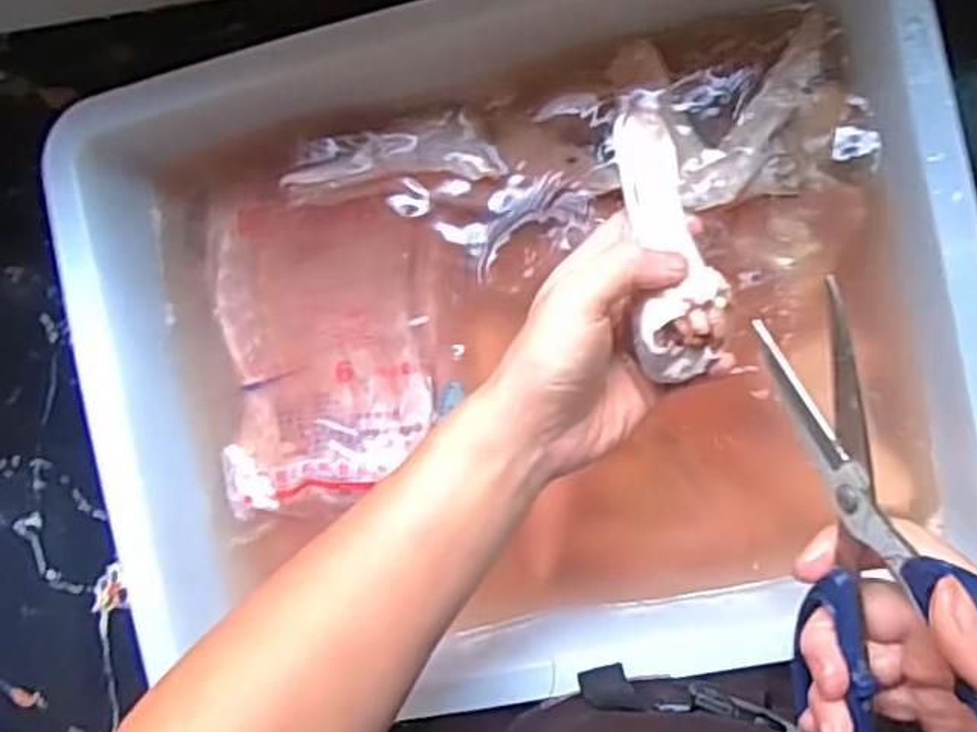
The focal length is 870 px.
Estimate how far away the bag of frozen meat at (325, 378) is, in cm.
55.9
